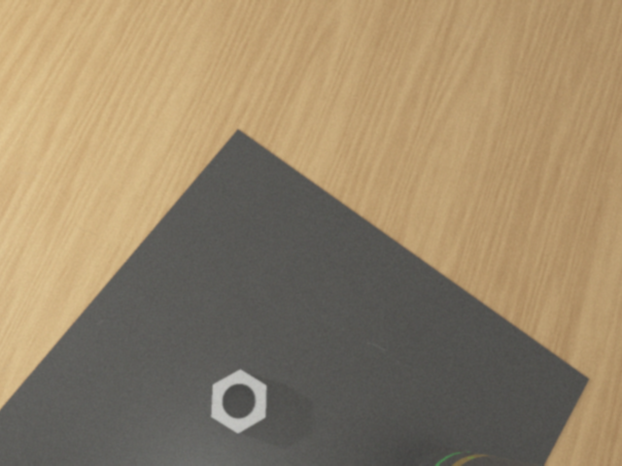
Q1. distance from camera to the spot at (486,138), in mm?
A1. 459 mm

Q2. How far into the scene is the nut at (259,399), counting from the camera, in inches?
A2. 14.5 in

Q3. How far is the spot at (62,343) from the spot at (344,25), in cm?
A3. 30.6 cm

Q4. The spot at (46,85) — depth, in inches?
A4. 16.7 in

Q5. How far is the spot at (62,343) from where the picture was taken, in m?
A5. 0.378 m

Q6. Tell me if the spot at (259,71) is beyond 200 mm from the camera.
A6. yes

